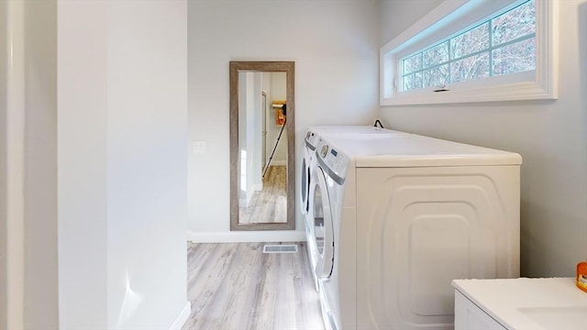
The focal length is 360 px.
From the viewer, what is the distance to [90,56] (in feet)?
1.73

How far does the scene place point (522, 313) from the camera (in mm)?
936

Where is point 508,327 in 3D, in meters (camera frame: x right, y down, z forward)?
(0.52, 0.39, 0.87)

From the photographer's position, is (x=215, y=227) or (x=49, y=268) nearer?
(x=49, y=268)

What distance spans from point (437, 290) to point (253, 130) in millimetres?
2784

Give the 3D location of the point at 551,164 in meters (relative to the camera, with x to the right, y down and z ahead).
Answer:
(0.95, 0.00, 1.34)

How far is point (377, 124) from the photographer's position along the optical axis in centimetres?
360

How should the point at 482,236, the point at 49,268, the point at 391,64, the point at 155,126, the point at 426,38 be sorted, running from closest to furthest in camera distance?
the point at 49,268, the point at 482,236, the point at 155,126, the point at 426,38, the point at 391,64

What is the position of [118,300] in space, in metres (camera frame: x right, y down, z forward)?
(-0.68, 0.53, 1.42)

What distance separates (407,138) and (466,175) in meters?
0.79

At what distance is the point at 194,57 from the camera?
3.56m

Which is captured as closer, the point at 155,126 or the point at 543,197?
the point at 543,197

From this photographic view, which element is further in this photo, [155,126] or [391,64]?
[391,64]

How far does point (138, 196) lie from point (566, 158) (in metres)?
1.65

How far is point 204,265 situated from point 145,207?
1654 millimetres

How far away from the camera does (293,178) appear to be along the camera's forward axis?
3.68 metres

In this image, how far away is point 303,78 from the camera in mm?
3615

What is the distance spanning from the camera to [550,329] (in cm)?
88

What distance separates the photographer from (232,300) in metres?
2.47

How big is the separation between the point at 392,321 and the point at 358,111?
261 centimetres

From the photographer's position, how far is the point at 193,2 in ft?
11.7

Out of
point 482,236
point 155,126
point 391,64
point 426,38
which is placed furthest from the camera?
point 391,64

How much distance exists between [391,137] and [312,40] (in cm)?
179
